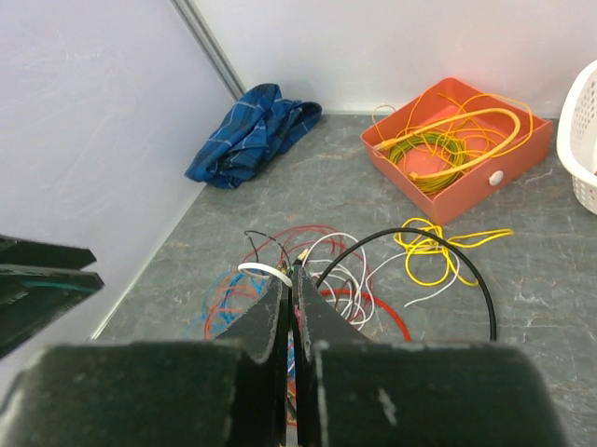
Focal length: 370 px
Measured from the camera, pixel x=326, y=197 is 63.6 cm away.
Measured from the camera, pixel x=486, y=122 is 57.7 cm away.
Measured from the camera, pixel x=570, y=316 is 38.6 cm away.
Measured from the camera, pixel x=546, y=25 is 48.0 cm away.
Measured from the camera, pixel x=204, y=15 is 76.2 cm away.
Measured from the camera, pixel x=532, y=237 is 45.1 cm away.
